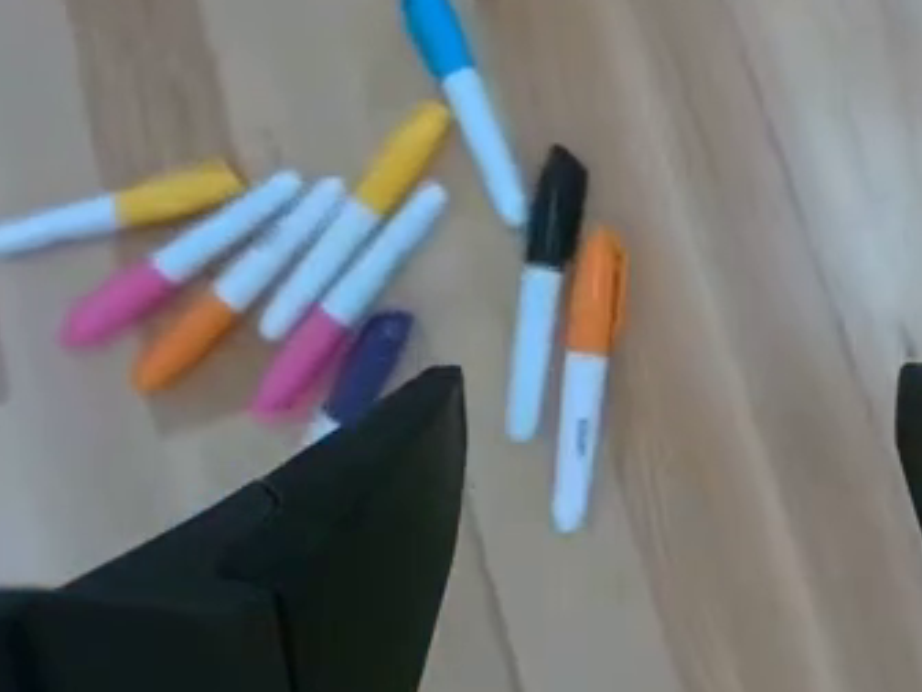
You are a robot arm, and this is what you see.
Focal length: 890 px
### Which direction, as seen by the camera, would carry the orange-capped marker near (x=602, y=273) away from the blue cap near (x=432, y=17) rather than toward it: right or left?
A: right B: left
A

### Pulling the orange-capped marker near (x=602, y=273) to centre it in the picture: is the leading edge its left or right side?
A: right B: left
B

